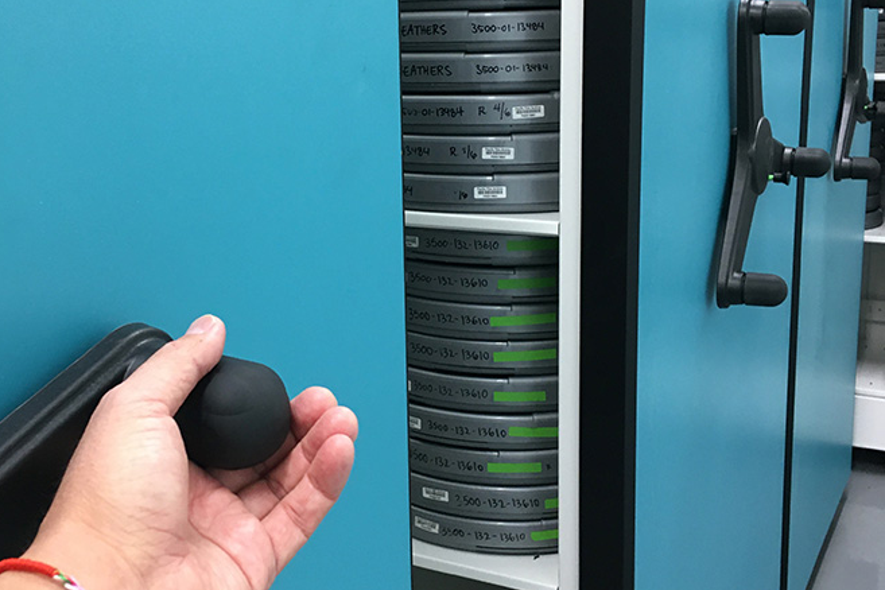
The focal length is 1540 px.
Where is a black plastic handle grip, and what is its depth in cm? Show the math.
Pixel: (759, 154)
Edges: (745, 305), (769, 3)
Apparent size = sqrt((769 - 745)^2 + (305 - 3)^2) = 303 px
Real size ≈ 36.3 cm
Depth = focal length * real size / apparent size = 1540 * 36.3 / 303 = 184.5 cm
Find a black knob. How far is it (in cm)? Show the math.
Pixel: (233, 415)
Edges: (125, 377), (288, 419)
Apparent size = sqrt((288 - 125)^2 + (419 - 377)^2) = 168 px
Real size ≈ 9.4 cm
Depth = focal length * real size / apparent size = 1540 * 9.4 / 168 = 86.2 cm
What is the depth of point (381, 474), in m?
1.189
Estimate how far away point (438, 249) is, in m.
1.792
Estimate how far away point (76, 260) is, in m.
0.875
